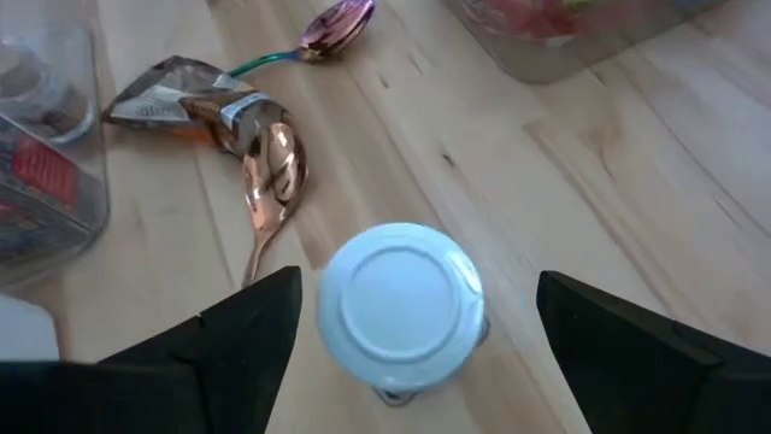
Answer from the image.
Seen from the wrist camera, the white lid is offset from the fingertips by 6 millimeters left.
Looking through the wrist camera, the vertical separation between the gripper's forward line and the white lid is 4 millimeters down.
